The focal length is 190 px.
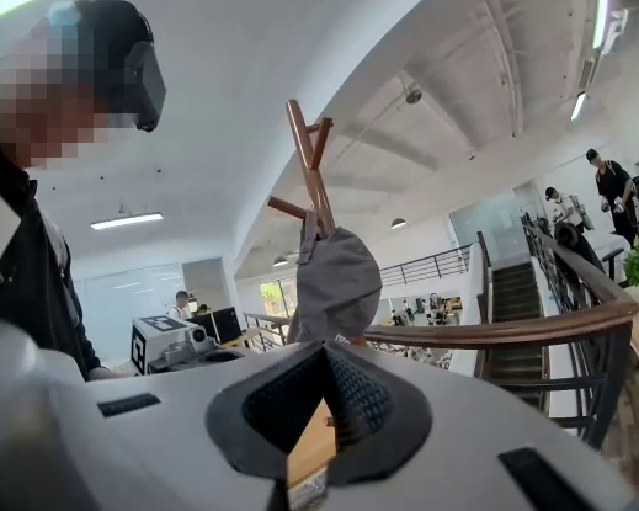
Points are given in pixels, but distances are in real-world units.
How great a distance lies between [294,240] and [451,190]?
4.995 meters

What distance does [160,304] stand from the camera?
2.768 m

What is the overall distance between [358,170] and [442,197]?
2.798 m

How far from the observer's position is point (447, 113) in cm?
237.7

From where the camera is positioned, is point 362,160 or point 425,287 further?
point 425,287

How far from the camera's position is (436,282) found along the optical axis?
5.212 m

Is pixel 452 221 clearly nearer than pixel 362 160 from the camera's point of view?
No

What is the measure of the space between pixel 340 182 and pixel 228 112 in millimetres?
2993

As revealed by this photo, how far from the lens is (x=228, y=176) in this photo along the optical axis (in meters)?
2.946

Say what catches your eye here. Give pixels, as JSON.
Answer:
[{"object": "cap", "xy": [335, 282]}, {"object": "wooden handrail", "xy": [509, 331]}]

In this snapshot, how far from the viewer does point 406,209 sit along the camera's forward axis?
18.271 ft

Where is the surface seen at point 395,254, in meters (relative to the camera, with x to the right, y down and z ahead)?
(2.689, -0.045, 6.240)

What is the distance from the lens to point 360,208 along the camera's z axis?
19.354ft

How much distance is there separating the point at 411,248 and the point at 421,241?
0.394 meters

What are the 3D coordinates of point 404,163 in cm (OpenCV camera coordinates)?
(206.1, -226.9, 401.8)

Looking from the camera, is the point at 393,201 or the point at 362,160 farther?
the point at 393,201

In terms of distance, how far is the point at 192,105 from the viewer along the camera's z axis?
1557 millimetres

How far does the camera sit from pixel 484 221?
4397 mm
